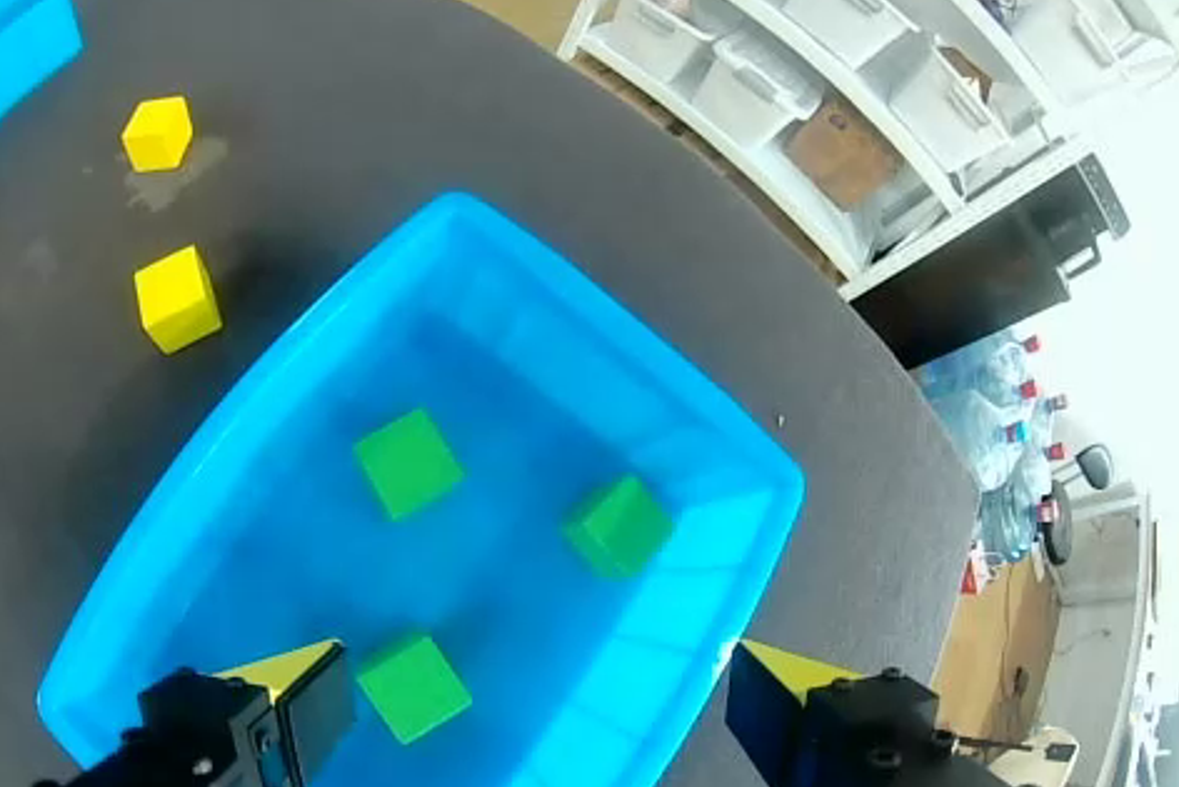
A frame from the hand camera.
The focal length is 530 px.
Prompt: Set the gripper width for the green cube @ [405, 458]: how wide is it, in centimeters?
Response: Around 2.9 centimeters

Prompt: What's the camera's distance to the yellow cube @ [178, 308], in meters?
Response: Around 0.162 meters

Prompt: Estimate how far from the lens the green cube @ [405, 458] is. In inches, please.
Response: Around 6.8 inches

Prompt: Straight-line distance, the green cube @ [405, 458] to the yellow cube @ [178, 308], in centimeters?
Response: Around 11.6 centimeters

